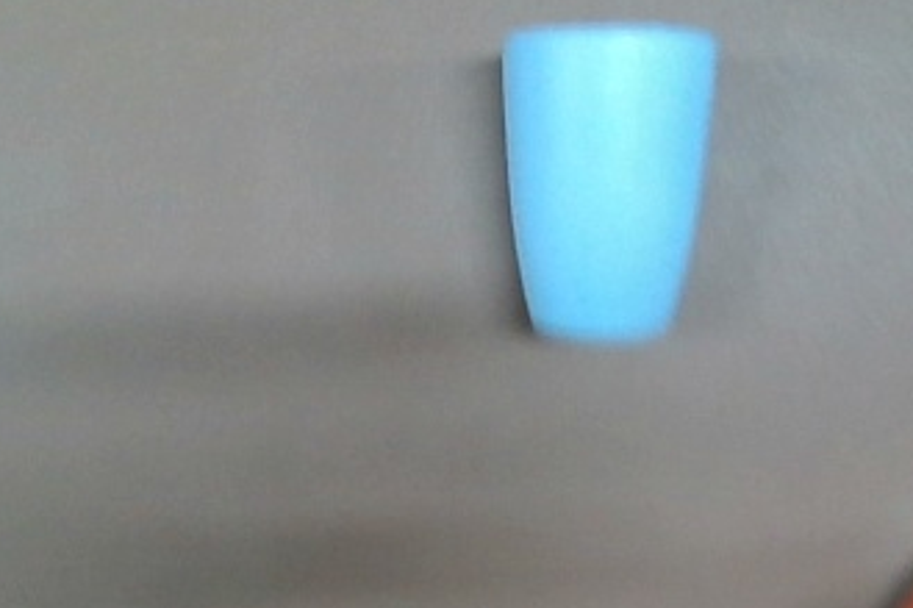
[request] How far is the light-blue cup at <603, 101> from me, looking through this camera?
A) 0.216 m
B) 0.131 m
C) 0.583 m
D) 0.355 m
[reply] D
[request] Width across the light-blue cup at <603, 101>, please.
A) 0.033 m
B) 0.048 m
C) 0.069 m
[reply] C
[request] How long does the light-blue cup at <603, 101> measure from end to end?
A) 0.112 m
B) 0.238 m
C) 0.163 m
D) 0.077 m
[reply] A
